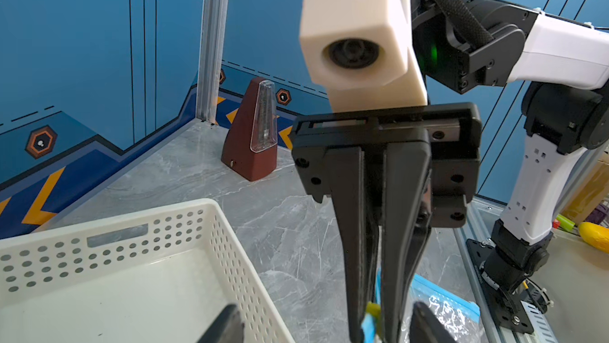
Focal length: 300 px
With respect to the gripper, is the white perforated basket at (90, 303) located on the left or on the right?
left

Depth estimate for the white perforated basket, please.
380 millimeters

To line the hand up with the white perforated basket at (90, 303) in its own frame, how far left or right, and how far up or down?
296 millimeters left / 248 millimeters down

